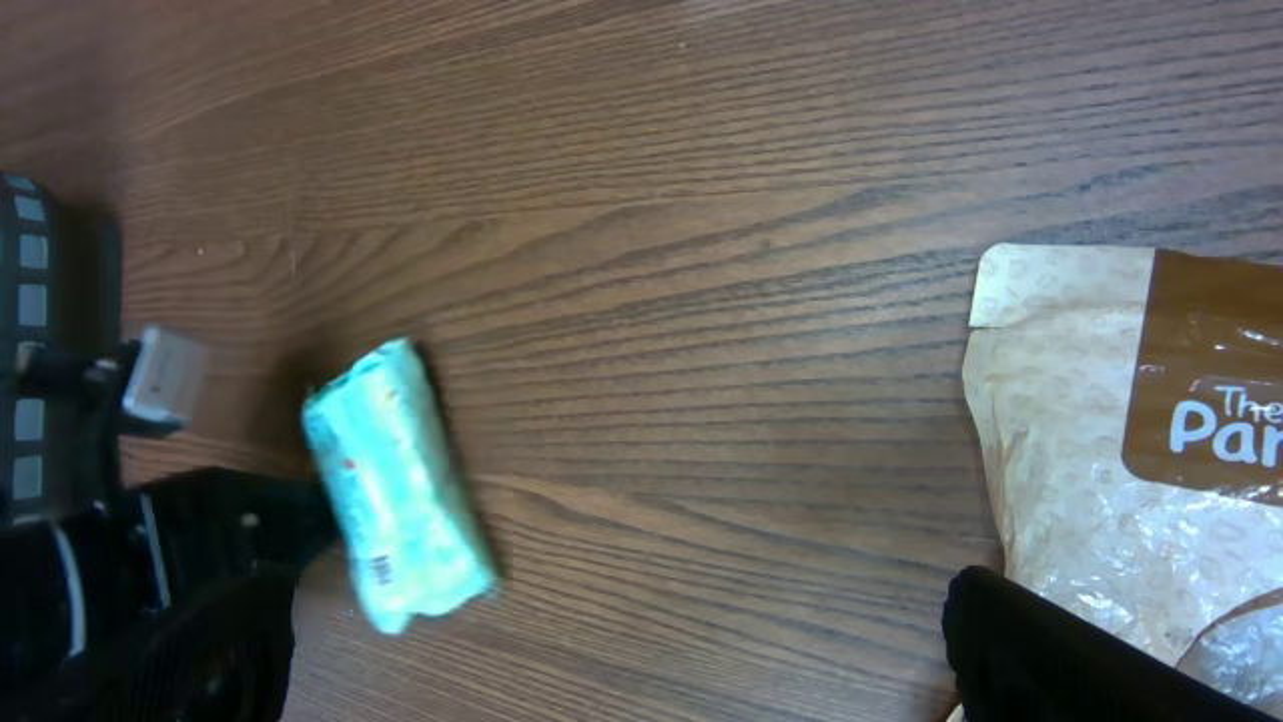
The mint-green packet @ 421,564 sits 11.8 in from the camera.
